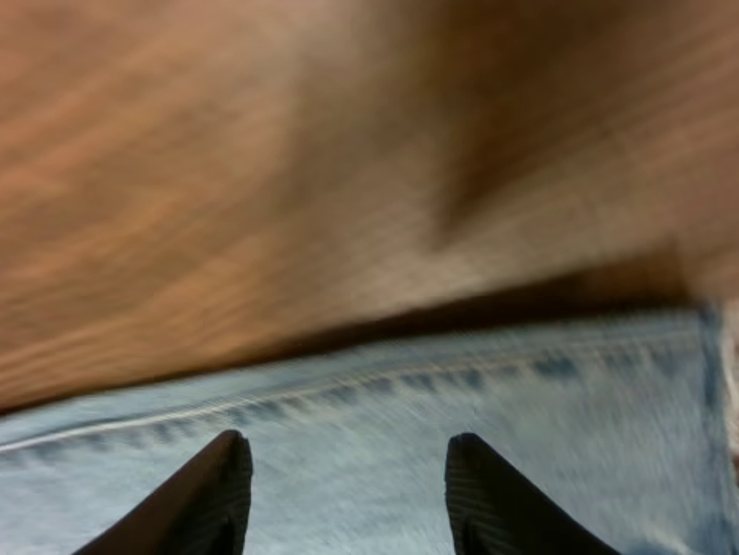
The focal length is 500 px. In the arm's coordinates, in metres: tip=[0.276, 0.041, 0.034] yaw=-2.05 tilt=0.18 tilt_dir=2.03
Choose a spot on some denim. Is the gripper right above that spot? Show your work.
Denim: at (588, 395)
Going straight down, the gripper lands at: (364, 319)
Gap right in the image ≈ 0.062 m
Gap up in the image ≈ -0.020 m
Image right, in the arm's axes = (cos(yaw), sin(yaw)) = (cos(-2.05), sin(-2.05)) = (-0.461, -0.887)
Image up, in the arm's axes = (-sin(yaw), cos(yaw)) = (0.887, -0.461)
Move = gap right × image right + gap up × image up = 0.062 × (-0.461, -0.887) + (-0.020) × (0.887, -0.461) = (-0.046, -0.046) m
New position = tip + move = (0.276, 0.041) + (-0.046, -0.046) = (0.230, -0.005) m
Distance to move = √((-0.046)² + (-0.046)²) = 0.065 m
Lined up (within 0.02 m)? 0.065 ≥ 0.02, so no
